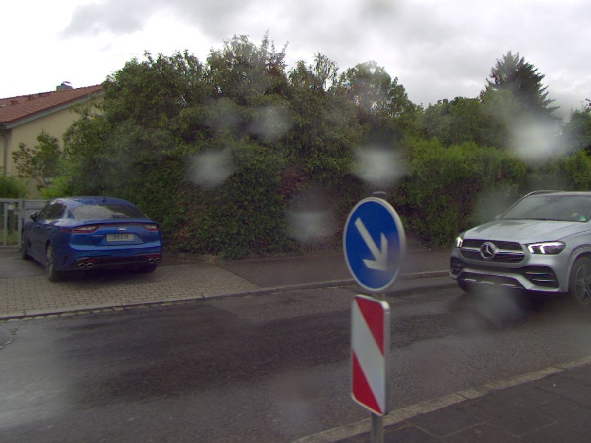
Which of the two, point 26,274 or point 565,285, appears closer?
point 565,285

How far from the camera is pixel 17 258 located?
974cm

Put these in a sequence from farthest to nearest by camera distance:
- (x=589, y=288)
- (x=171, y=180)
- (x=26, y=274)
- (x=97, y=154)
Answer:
(x=97, y=154) > (x=171, y=180) > (x=26, y=274) > (x=589, y=288)

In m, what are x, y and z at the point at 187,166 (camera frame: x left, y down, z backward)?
(2.39, -1.18, -10.57)

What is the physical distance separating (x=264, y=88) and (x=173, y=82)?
234cm

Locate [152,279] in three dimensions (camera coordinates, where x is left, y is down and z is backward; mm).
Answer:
(2462, 955, -8325)

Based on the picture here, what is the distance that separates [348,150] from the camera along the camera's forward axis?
12234 mm

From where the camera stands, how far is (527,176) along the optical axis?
1629cm

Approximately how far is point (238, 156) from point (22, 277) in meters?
4.63

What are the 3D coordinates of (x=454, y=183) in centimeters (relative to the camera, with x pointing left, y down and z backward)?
(-482, -112, -1444)

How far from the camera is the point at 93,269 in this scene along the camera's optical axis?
820 cm

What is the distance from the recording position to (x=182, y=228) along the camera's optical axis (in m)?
10.9

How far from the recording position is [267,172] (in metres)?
10.9

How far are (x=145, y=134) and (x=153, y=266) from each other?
317cm

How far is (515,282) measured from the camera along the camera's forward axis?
23.9ft

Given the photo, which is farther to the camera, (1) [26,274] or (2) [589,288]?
(1) [26,274]

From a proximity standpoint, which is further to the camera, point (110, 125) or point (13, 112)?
point (13, 112)

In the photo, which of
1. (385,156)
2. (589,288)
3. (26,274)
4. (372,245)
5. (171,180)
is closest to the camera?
(372,245)

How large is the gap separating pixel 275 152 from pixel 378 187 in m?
3.37

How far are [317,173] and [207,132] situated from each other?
2777mm

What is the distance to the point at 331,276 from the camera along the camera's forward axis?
9059mm

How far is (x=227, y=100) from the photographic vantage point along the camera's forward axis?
36.8 ft

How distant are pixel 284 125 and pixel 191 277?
4.46 meters
